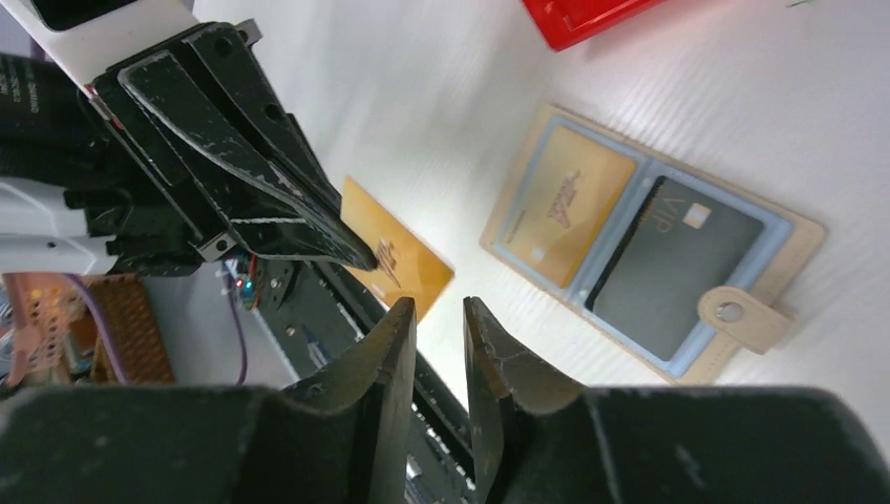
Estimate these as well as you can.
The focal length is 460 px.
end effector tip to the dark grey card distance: 15.0 centimeters.
